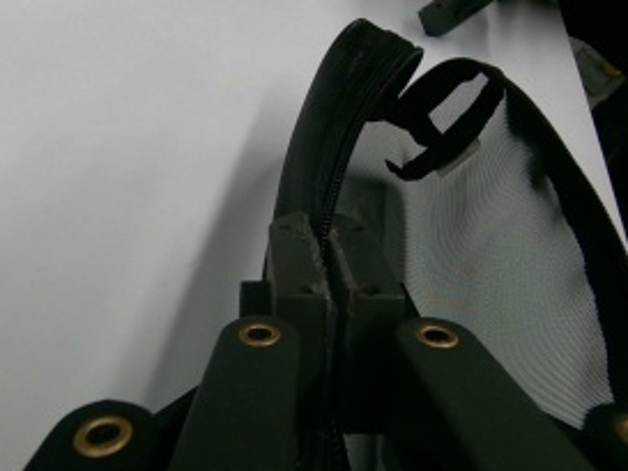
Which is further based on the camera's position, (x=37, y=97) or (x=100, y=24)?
(x=100, y=24)

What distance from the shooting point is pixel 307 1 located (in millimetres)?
294

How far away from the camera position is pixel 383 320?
0.082m

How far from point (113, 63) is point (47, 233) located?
3.73 inches

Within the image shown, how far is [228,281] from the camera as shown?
0.183m

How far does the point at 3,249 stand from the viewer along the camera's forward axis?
16.3 centimetres

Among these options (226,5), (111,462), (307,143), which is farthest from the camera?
(226,5)

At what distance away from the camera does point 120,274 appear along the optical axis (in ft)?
0.564

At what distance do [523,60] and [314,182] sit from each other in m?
0.252

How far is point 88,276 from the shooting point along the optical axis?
16.8 centimetres

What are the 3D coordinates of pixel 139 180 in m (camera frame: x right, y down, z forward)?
(-0.070, -0.022, 0.194)

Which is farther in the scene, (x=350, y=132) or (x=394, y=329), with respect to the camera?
(x=350, y=132)

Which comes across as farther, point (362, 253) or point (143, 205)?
point (143, 205)

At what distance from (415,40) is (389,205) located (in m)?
0.134

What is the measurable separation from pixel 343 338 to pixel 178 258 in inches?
4.47

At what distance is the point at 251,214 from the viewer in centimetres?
20.2

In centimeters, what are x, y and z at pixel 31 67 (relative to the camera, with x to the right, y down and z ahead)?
(-12.5, -7.4, 20.7)

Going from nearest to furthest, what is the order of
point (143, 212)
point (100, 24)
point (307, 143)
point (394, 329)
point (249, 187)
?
point (394, 329)
point (307, 143)
point (143, 212)
point (249, 187)
point (100, 24)

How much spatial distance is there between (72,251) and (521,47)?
30.2cm

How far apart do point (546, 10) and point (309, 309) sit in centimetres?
37.7

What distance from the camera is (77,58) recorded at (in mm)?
218

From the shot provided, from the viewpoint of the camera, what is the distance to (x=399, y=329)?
0.251 ft

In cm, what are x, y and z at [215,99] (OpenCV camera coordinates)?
(-4.6, -6.4, 22.9)
